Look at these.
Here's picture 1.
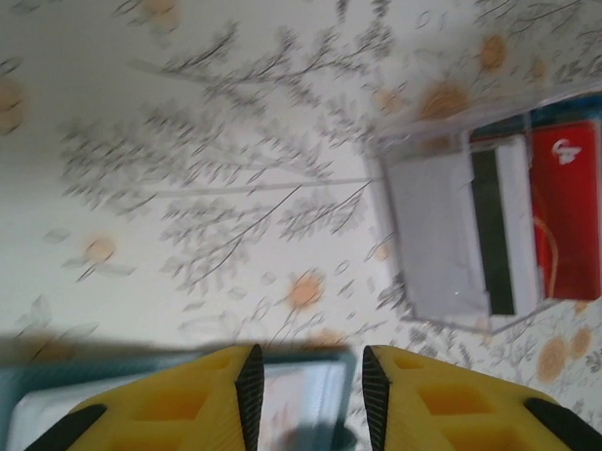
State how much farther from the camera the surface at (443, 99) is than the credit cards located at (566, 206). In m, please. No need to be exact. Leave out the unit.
0.04
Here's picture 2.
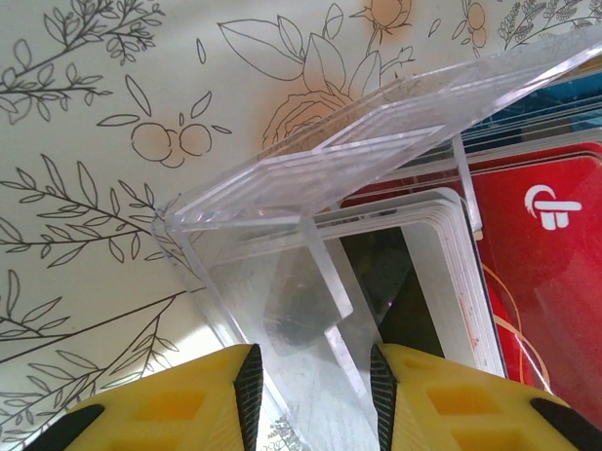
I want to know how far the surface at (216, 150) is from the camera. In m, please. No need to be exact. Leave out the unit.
0.10
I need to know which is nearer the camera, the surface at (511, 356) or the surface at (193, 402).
surface at (193, 402)
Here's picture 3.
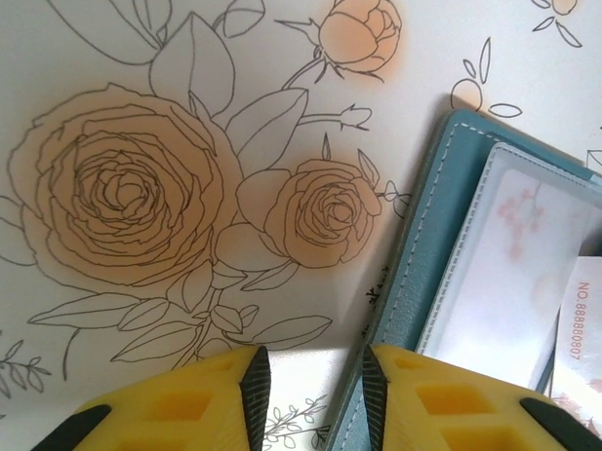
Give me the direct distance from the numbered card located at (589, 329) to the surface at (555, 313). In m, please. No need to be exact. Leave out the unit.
0.01
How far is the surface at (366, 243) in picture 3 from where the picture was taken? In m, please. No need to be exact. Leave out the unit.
0.09
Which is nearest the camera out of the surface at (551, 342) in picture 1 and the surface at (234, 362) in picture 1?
surface at (234, 362) in picture 1
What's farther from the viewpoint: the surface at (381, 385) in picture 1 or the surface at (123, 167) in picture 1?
surface at (123, 167) in picture 1
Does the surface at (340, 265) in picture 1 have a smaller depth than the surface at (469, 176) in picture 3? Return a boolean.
False
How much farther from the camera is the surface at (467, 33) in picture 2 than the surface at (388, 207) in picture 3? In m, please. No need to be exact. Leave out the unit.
0.05
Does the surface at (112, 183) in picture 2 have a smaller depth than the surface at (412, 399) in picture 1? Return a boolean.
False
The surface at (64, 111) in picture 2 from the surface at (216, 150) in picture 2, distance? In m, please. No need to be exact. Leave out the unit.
0.03
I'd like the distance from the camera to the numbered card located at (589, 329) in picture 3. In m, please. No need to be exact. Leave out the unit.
0.12
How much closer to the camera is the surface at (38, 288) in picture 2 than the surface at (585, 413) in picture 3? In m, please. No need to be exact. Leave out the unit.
0.04
